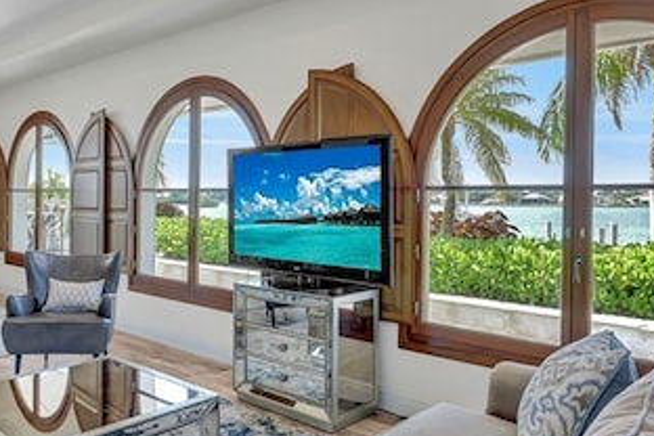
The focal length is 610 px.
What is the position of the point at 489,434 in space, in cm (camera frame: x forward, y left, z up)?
(220, -55, -76)

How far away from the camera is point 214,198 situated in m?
4.94

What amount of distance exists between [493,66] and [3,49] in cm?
536

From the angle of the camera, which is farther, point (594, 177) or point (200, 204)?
point (200, 204)

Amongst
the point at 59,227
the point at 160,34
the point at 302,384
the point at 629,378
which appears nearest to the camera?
the point at 629,378

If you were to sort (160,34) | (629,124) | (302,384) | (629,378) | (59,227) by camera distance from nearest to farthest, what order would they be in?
1. (629,378)
2. (629,124)
3. (302,384)
4. (160,34)
5. (59,227)

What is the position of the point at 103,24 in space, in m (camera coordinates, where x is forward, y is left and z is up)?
(4.81, 1.85, 1.60)

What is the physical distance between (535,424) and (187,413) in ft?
4.65

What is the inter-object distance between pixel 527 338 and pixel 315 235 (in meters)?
1.31

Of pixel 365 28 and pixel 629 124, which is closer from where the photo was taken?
pixel 629 124

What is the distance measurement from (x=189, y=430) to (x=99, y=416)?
0.43 metres

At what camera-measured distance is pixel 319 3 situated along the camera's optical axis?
405 cm

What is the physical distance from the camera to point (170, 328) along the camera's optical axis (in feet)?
16.9

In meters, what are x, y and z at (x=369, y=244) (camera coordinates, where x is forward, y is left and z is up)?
(3.51, -0.23, -0.15)

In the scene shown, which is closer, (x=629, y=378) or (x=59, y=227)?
(x=629, y=378)

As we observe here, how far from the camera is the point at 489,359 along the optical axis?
3.36 m

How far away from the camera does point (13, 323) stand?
13.0 ft

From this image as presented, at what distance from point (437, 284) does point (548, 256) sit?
65cm

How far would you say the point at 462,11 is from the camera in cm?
345

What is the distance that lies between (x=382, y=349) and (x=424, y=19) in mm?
1976

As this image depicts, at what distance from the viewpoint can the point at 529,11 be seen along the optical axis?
3211 mm

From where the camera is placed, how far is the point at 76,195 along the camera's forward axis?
6.18 meters

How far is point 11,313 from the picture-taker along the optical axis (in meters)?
4.08
